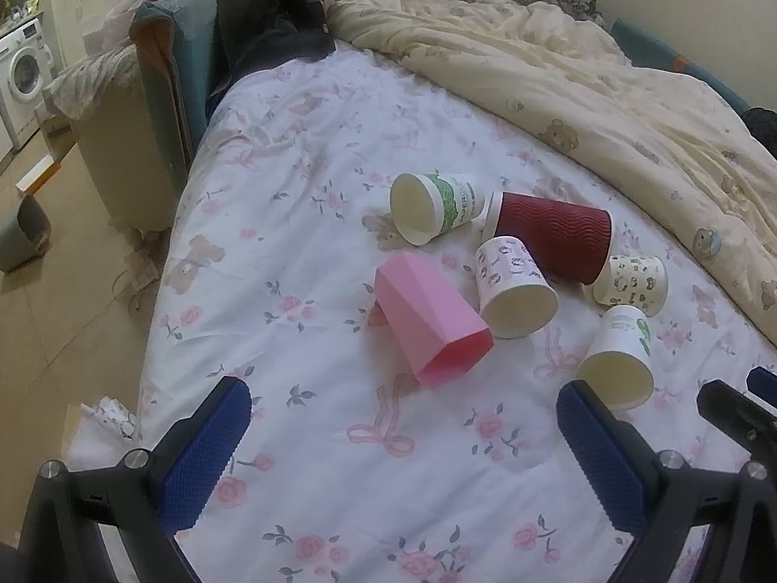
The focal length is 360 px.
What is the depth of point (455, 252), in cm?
36.7
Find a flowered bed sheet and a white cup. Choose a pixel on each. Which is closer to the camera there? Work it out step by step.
Flowered bed sheet: at (444, 514), depth: about 20.8 cm
White cup: at (516, 297), depth: about 27.7 cm
Comparison: 20.8 < 27.7
Closer: flowered bed sheet
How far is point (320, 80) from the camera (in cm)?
55.1
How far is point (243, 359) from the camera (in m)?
0.251
